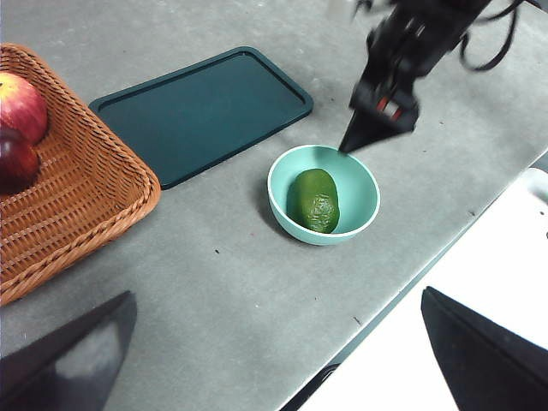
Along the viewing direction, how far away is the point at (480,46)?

The depth is 726 mm.

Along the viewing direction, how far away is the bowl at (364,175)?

The depth is 439 mm.

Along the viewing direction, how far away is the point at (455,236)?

The depth is 469 mm.

